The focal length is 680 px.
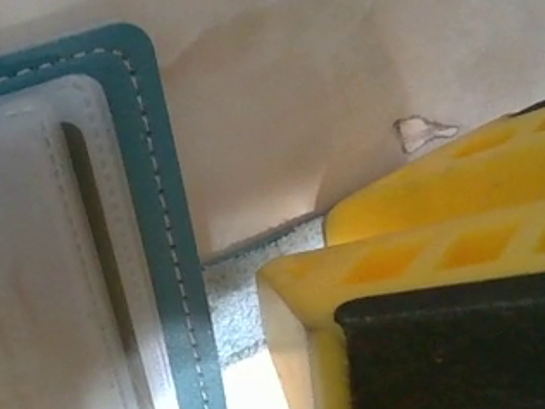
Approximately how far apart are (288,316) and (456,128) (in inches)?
2.80

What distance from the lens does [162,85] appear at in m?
0.099

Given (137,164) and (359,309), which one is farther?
(137,164)

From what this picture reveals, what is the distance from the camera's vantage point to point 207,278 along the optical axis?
11.2cm

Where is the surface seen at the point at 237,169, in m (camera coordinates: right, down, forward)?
(-0.006, -0.006, 0.111)

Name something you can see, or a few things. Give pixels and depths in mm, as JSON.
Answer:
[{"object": "card holder", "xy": [176, 311], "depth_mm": 107}]

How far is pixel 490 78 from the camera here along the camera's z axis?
0.141m

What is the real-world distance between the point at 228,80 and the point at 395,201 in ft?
0.114

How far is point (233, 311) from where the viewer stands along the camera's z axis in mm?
117

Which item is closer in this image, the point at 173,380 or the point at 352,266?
the point at 352,266

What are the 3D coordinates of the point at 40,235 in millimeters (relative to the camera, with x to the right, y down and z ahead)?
(-31, 4, 89)

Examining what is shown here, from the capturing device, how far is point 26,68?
0.085 meters

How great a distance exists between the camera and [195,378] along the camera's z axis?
113 millimetres

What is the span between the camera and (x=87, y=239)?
9.4 centimetres

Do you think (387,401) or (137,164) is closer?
(387,401)

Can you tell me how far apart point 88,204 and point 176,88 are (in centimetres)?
2.2

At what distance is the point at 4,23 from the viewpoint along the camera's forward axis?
83 mm
